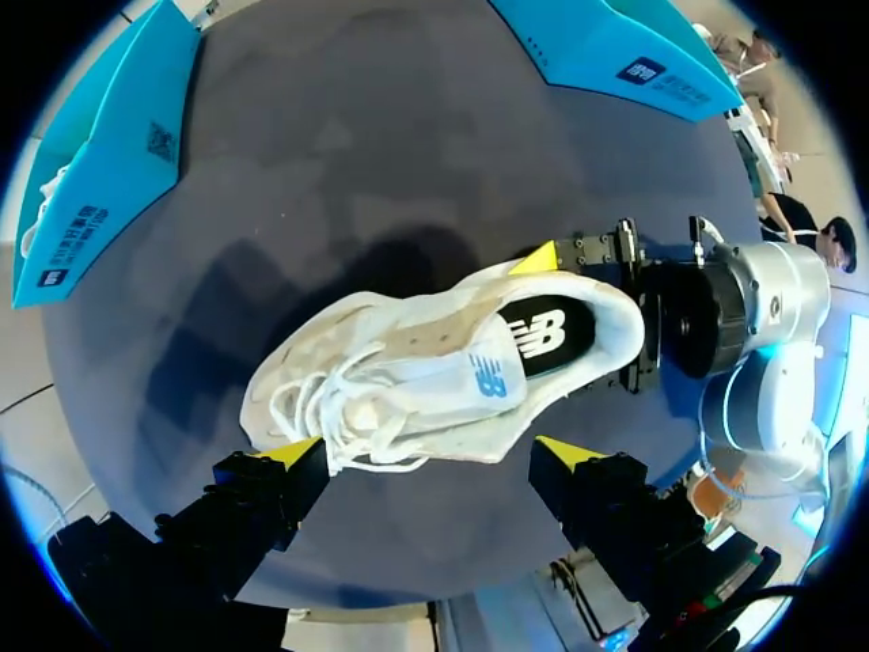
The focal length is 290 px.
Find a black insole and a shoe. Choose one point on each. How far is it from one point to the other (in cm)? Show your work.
Black insole: at (550, 325), depth ≈ 19.7 cm
Shoe: at (444, 374), depth ≈ 14.1 cm
Gap in the image plane ≈ 8.4 cm
Depth gap = 19.7 - 14.1 = 5.6 cm
Straight-line distance = √(gap in the image plane² + depth gap²) = √(8.4² + 5.6²) = 10.1 cm
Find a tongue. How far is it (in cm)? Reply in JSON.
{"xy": [475, 383], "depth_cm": 14.1}
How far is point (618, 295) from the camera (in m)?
0.133
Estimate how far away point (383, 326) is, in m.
0.166
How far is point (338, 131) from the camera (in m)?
0.198
